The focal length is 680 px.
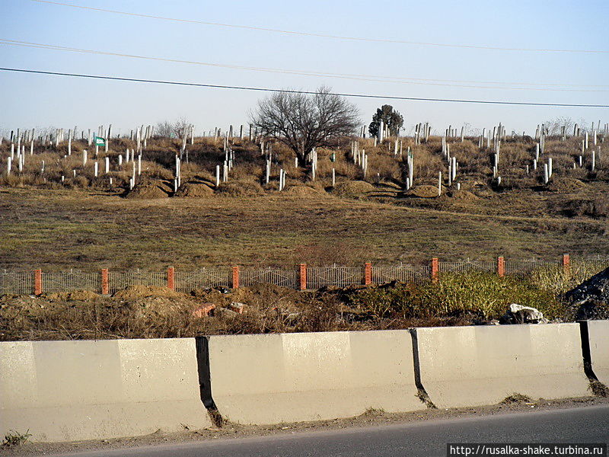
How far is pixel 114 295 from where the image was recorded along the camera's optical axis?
2181 centimetres

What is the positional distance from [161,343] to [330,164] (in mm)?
63501

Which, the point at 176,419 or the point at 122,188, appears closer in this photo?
the point at 176,419

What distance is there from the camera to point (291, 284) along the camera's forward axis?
28.4 m

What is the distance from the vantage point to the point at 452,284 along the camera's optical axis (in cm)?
1287

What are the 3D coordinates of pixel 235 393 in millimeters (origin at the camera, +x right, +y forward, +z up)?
(-706, 6938, -1689)

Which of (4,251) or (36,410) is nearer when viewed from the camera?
(36,410)

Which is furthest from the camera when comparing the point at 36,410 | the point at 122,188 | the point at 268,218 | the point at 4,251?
the point at 122,188

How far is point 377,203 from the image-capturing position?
56094 mm

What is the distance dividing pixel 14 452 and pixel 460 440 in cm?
411

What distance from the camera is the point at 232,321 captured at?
29.8ft

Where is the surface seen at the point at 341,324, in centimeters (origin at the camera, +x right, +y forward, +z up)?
(51, 941, -133)

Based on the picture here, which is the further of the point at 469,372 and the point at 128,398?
the point at 469,372

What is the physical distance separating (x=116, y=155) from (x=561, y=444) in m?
73.1

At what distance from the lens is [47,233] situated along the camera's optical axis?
4041 centimetres

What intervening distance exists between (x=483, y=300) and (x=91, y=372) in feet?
25.7

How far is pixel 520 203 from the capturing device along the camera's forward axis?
54688 mm

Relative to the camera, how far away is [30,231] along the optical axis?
40.8 metres

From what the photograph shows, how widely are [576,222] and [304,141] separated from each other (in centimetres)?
3252

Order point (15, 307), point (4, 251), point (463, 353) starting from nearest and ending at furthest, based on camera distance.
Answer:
point (463, 353), point (15, 307), point (4, 251)

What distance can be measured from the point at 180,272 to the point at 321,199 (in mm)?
28216

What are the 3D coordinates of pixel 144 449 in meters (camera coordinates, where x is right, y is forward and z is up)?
(-1.47, 6.22, -2.03)

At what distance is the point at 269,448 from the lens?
6270 millimetres
